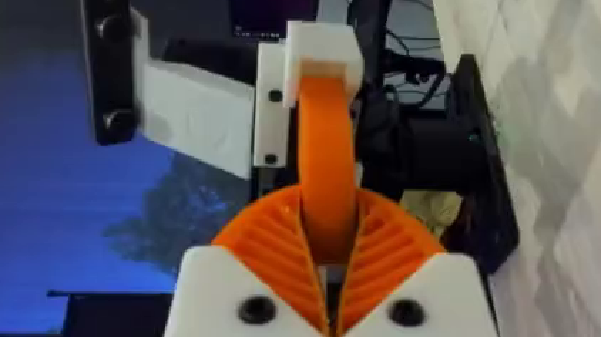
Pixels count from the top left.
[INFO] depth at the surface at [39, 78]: 112.8 in
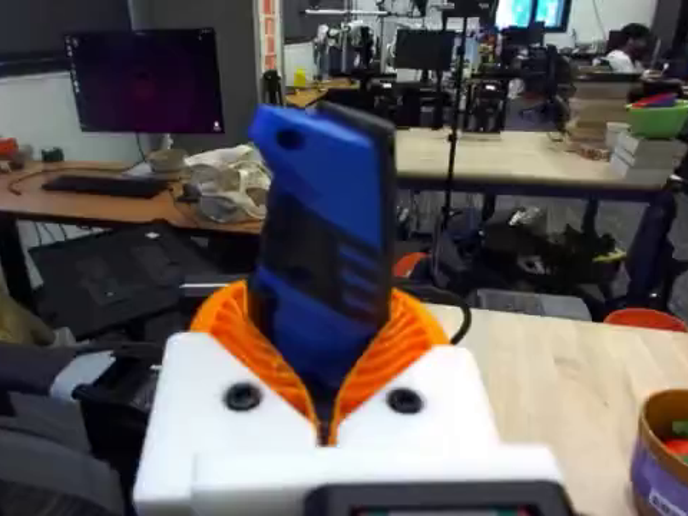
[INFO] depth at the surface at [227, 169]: 55.0 in
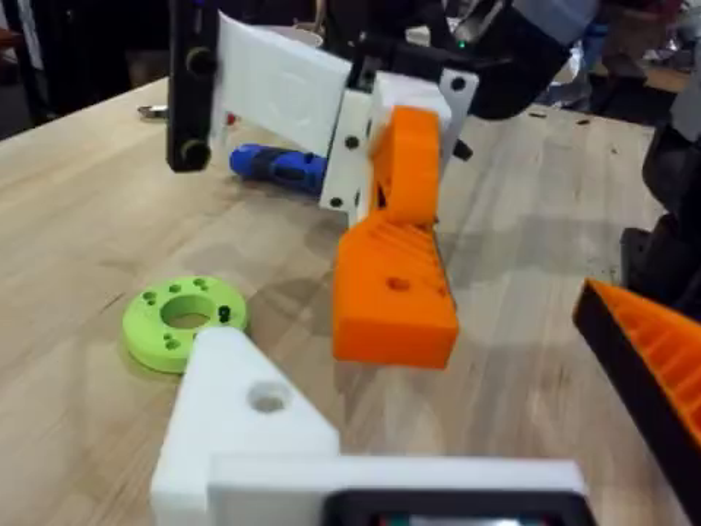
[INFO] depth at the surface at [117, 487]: 11.4 in
